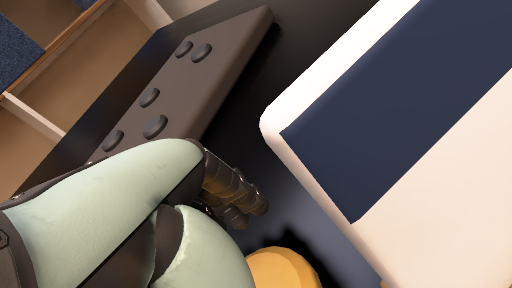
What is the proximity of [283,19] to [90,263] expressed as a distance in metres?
0.444

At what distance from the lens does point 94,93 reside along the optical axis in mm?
2309

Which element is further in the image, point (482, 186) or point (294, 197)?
point (294, 197)

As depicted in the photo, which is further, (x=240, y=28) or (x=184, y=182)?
(x=240, y=28)

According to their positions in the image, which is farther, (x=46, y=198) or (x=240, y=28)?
(x=240, y=28)

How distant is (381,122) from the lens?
0.055m

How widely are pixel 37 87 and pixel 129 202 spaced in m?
2.441

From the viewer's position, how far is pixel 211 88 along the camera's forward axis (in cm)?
37.3

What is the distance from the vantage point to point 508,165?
0.083 meters

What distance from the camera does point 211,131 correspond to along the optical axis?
1.190 ft

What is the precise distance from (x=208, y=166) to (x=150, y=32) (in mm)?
2797

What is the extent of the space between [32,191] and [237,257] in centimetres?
5.6

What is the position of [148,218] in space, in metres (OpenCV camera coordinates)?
(-0.027, 0.019, 0.079)

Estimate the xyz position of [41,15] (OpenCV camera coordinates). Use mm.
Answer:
(-1402, -840, 2069)

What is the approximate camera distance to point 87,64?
7.463 ft

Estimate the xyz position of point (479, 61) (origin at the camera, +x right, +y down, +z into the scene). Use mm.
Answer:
(43, -16, 60)

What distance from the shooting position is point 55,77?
2126mm

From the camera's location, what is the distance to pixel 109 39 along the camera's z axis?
2390mm

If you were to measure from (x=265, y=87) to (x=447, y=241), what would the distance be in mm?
290

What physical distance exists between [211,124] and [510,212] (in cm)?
30.9

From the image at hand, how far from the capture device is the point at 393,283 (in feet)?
0.275

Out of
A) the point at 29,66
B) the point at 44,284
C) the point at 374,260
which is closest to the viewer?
the point at 44,284

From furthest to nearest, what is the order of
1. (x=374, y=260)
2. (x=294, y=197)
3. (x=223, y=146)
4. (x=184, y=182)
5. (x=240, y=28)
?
1. (x=240, y=28)
2. (x=223, y=146)
3. (x=294, y=197)
4. (x=184, y=182)
5. (x=374, y=260)
